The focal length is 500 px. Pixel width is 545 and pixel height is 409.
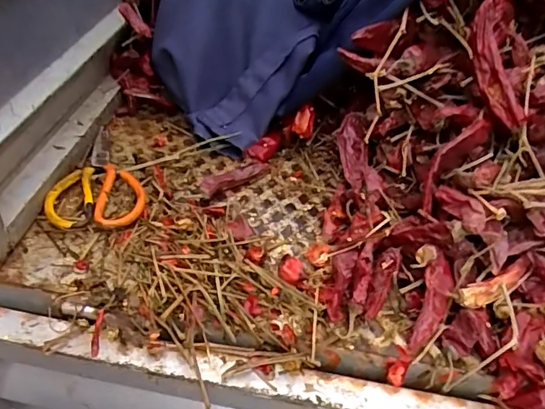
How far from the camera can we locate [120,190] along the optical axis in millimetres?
559

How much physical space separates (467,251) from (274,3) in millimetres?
494

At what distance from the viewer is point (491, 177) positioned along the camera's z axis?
471mm

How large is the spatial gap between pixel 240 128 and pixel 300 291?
28.7 cm

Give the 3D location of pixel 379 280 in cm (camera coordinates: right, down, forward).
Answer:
(9.5, 7.0, 45.9)

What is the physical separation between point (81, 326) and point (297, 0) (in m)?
0.530

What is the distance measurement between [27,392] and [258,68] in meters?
0.489

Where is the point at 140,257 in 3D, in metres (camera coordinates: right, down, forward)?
(-0.128, 0.052, 0.473)

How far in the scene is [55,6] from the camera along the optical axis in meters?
0.547

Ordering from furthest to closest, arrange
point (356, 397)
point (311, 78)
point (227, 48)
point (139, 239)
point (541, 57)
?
1. point (227, 48)
2. point (311, 78)
3. point (541, 57)
4. point (139, 239)
5. point (356, 397)

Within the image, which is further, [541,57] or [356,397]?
[541,57]

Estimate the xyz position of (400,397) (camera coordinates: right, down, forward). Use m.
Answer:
(0.103, 0.156, 0.405)

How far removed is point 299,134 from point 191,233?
0.734 ft

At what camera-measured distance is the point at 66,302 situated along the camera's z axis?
427 mm

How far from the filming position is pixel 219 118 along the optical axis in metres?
0.695

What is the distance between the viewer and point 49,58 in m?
0.547

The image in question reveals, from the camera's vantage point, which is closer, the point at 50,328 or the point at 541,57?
the point at 50,328

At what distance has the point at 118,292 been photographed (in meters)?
0.435

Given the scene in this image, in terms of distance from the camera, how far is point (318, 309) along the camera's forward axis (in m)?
0.437

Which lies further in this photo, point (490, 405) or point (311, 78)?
point (311, 78)

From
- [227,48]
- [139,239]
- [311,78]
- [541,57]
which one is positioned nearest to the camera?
[139,239]

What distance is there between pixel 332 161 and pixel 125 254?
11.55 inches

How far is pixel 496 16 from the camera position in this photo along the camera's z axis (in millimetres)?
511
